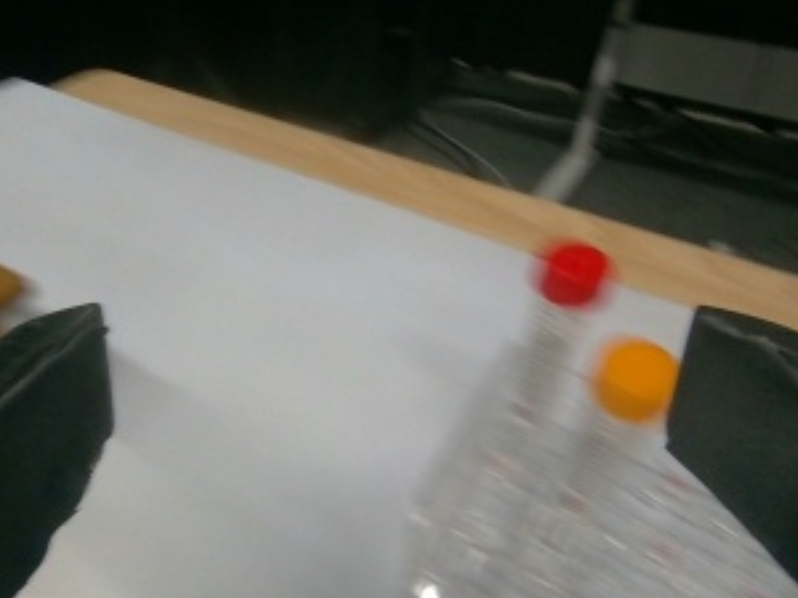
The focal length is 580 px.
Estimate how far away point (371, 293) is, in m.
0.347
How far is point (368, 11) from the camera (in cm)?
146.8
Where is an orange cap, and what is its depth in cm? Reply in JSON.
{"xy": [637, 370], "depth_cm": 14.4}
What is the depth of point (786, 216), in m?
1.433
